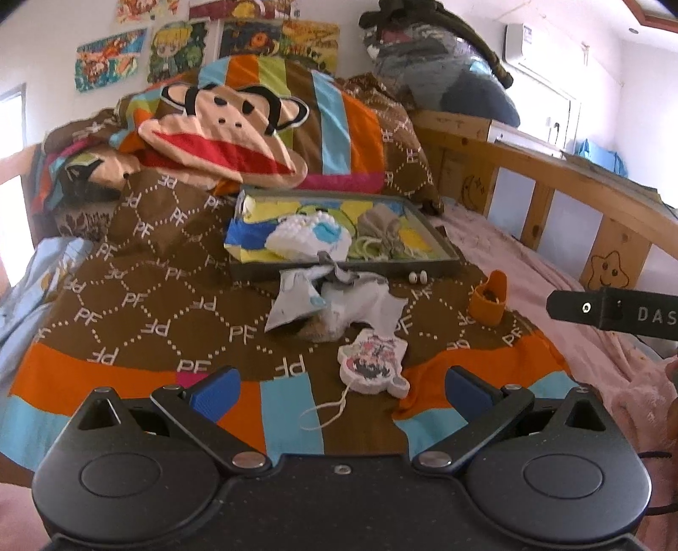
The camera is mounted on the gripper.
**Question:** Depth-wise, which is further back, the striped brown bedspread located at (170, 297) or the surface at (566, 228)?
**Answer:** surface at (566, 228)

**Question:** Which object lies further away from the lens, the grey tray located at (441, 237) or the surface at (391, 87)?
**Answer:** surface at (391, 87)

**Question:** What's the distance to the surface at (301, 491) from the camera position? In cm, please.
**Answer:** 4.8

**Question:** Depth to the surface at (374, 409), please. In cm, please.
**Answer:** 25.1

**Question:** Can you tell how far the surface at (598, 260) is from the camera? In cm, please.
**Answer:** 45.6

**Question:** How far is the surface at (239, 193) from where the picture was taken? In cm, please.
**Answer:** 58.2

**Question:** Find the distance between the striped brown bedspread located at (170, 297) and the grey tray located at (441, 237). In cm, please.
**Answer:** 43.6

